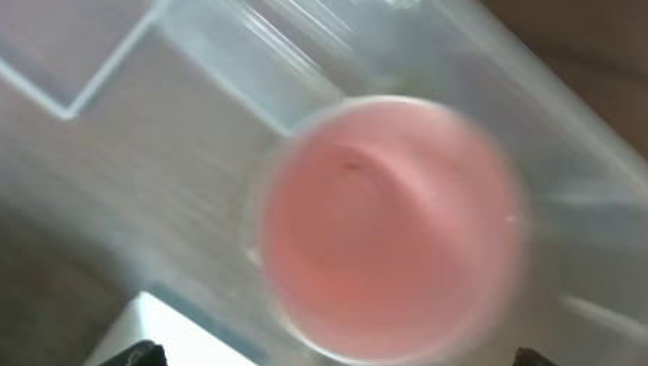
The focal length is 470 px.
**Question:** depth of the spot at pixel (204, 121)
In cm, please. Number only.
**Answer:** 23.0

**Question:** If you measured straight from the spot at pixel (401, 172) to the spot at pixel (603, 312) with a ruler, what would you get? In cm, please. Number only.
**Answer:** 21.9

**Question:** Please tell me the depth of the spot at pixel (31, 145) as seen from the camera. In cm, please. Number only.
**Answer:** 21.9

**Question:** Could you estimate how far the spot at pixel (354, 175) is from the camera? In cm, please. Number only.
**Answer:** 11.8

